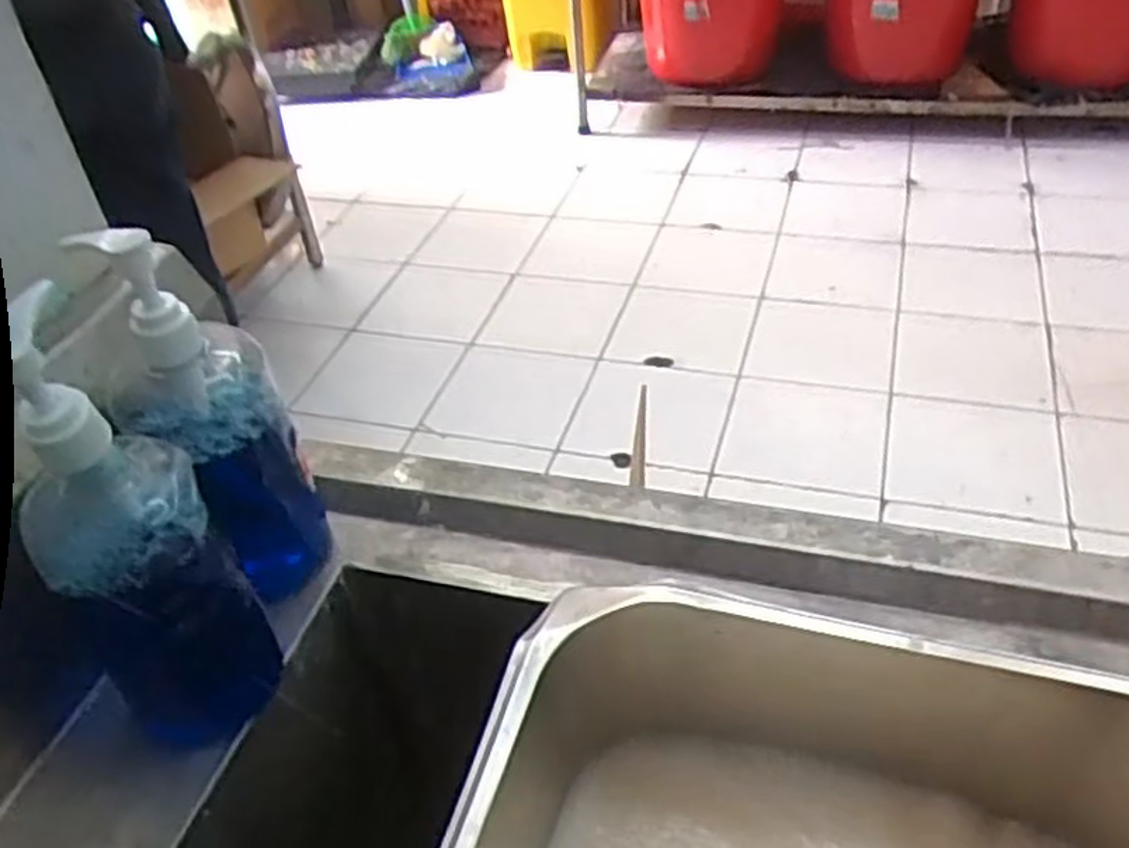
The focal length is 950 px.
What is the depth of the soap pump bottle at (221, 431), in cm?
44.6
